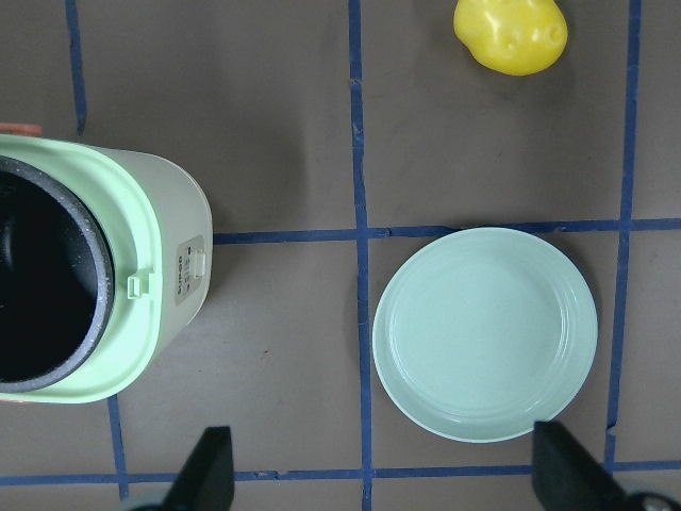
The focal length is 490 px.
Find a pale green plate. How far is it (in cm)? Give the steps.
Pixel: (484, 333)
Edge pixels: (372, 335), (598, 335)
Apparent size = 598 - 372 = 226 px
Real size ≈ 20.4 cm
Depth = focal length · real size / apparent size = 490 · 20.4 / 226 = 44.2 cm
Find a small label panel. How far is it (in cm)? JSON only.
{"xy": [189, 272], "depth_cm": 35.5}
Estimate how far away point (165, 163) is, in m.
0.391
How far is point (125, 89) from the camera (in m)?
0.431
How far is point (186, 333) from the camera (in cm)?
46.9
